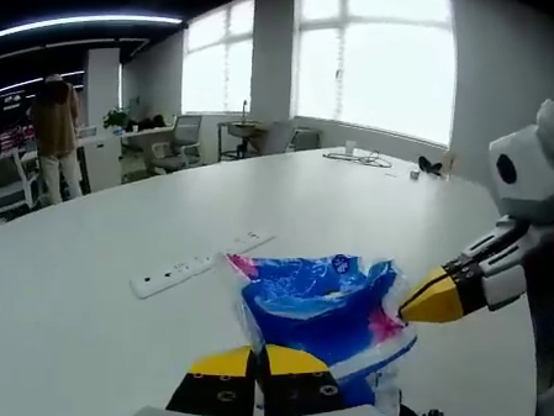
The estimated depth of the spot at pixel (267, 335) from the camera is 12 centimetres.
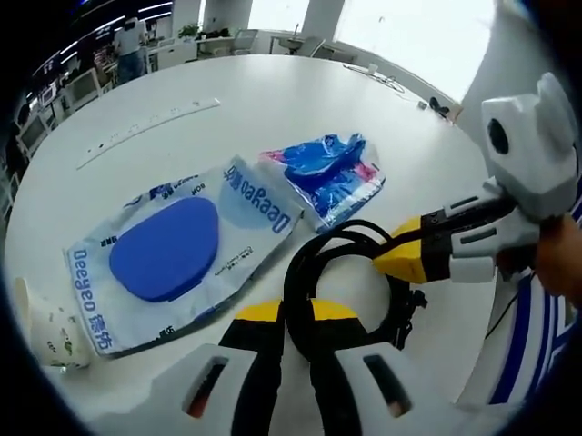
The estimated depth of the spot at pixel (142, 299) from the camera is 10 centimetres.
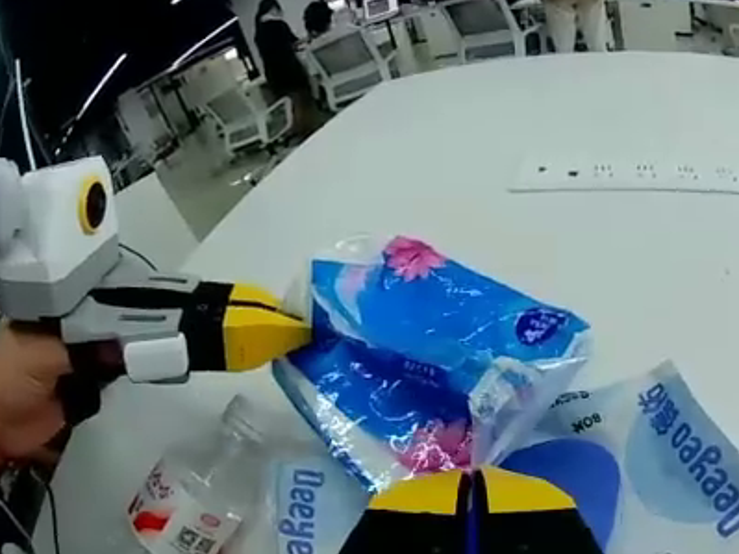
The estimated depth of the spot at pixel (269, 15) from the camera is 274 centimetres.
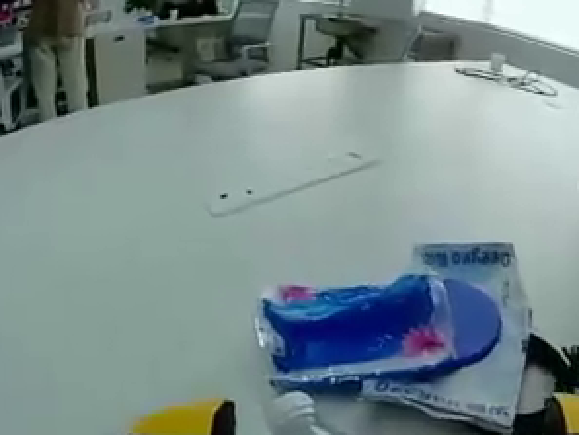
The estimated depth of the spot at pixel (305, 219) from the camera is 48 centimetres.
